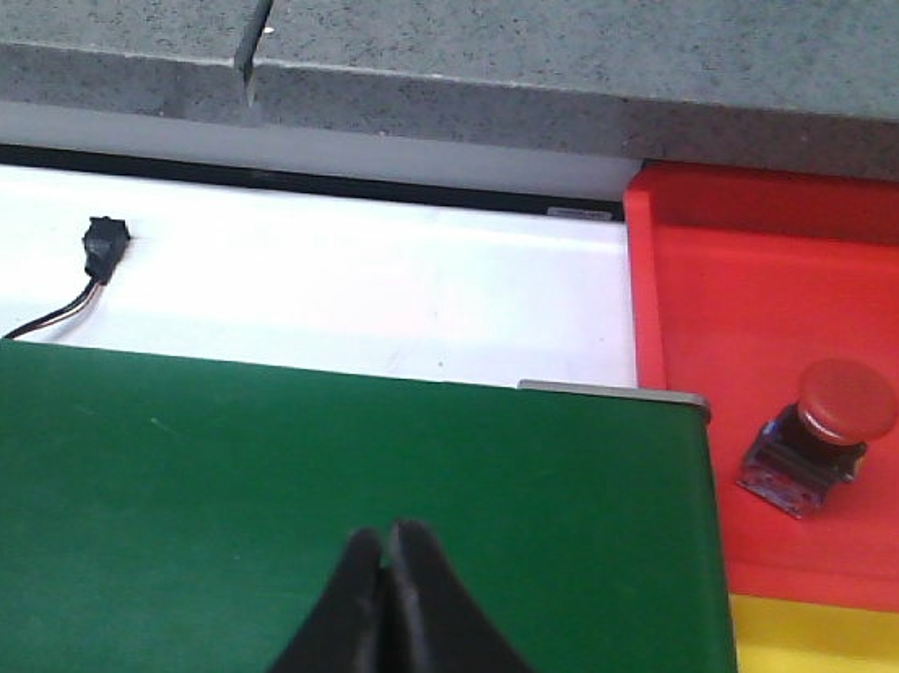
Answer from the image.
For the jaws to reach the yellow tray at <816, 662>, they need to travel 7 in right, 6 in down and 7 in forward.
With respect to the gripper tips, the lateral displacement of the red button is 7 in right.
The approach depth from the fingertips to the red tray at <766, 275> is about 14 in.
